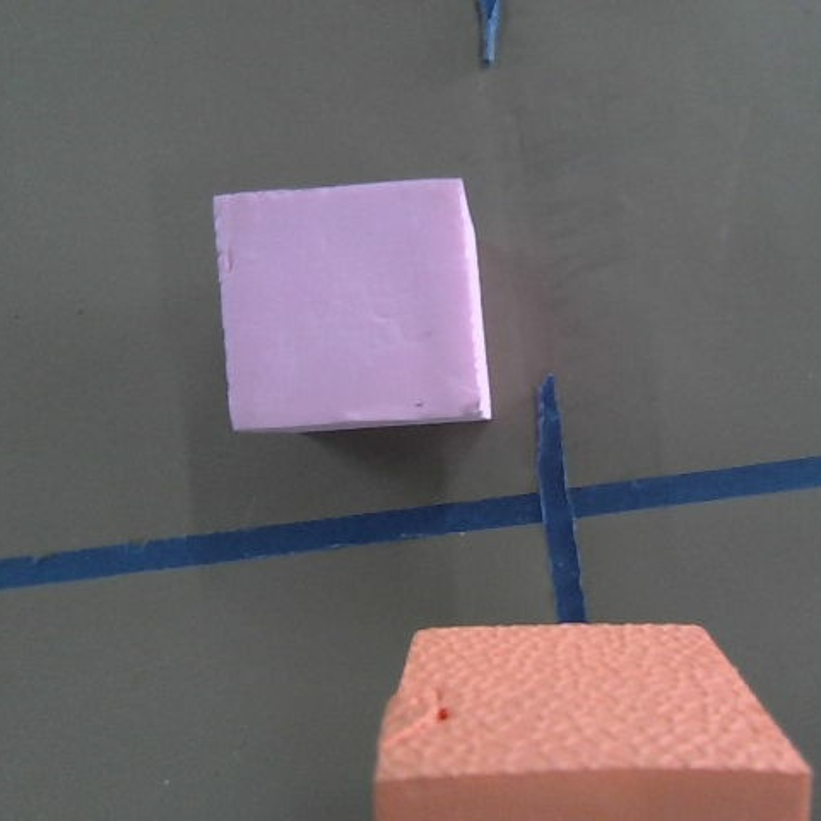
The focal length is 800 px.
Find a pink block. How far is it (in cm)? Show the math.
Pixel: (351, 307)
Endpoints: (223, 316), (479, 297)
Apparent size = sqrt((479 - 223)^2 + (316 - 297)^2) = 257 px
Real size ≈ 6.3 cm
Depth = focal length * real size / apparent size = 800 * 6.3 / 257 = 19.6 cm
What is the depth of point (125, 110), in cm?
25.8
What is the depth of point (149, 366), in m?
0.254
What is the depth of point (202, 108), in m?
0.258
